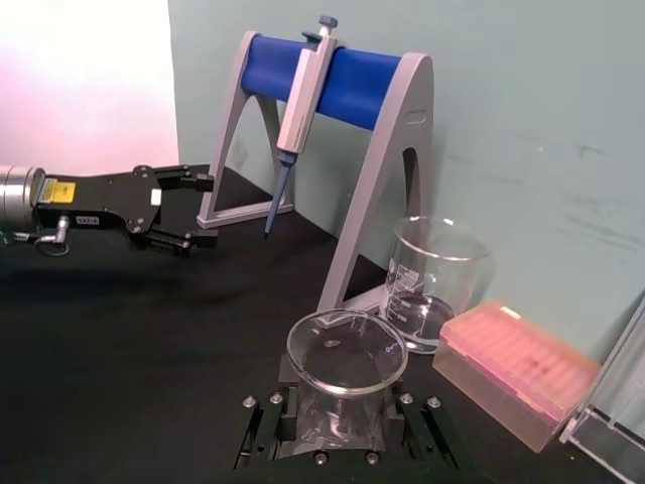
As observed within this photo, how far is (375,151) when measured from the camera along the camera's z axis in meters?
0.359

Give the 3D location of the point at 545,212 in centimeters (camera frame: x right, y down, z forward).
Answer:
(21.0, -2.8, 36.7)

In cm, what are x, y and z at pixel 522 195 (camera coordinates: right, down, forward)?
(19.5, -4.5, 38.0)

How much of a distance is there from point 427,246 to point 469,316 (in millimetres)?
87

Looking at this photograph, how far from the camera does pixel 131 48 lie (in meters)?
0.930

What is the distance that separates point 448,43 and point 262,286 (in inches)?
13.20

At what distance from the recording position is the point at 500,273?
1.369ft

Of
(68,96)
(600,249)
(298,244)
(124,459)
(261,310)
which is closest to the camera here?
(124,459)

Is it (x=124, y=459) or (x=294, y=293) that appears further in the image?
(x=294, y=293)

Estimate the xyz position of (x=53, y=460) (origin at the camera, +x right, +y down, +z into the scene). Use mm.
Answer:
(-183, 150, 271)

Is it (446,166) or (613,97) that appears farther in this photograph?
(446,166)

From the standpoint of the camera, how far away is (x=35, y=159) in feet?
3.029

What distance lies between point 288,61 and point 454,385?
1.285 ft

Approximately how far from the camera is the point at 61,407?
30.7 centimetres

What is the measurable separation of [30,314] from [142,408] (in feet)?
0.589

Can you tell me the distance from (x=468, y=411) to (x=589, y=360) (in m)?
0.115

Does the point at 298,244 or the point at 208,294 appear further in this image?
the point at 298,244

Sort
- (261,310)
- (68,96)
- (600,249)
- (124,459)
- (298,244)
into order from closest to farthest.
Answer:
1. (124,459)
2. (600,249)
3. (261,310)
4. (298,244)
5. (68,96)

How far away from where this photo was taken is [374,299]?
0.459 meters

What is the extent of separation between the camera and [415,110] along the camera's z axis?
35.4cm

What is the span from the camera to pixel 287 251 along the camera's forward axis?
0.561 metres

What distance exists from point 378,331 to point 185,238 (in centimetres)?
24.2

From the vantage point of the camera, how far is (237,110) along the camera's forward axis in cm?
54.8
